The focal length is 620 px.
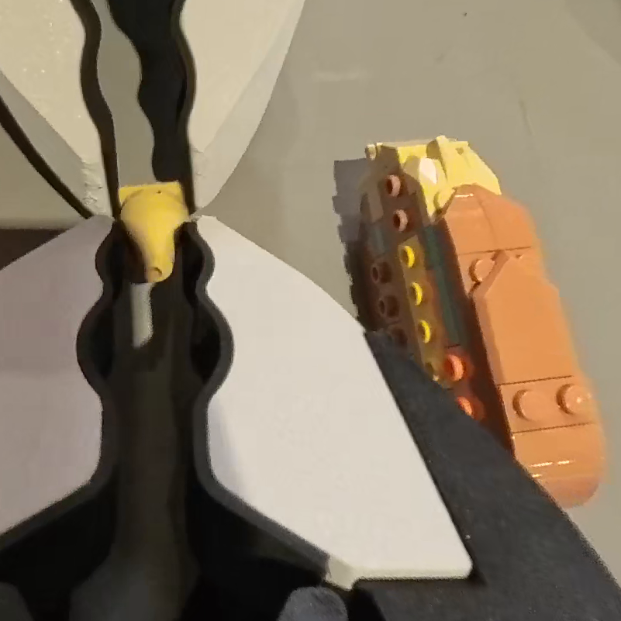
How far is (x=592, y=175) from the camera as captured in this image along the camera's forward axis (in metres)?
0.194

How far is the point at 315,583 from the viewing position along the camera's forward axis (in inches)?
2.74

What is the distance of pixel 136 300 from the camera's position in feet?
0.494

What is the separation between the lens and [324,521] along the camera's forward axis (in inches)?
2.87

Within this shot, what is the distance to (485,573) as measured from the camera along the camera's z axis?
0.239ft

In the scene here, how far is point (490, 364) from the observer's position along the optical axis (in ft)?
0.403
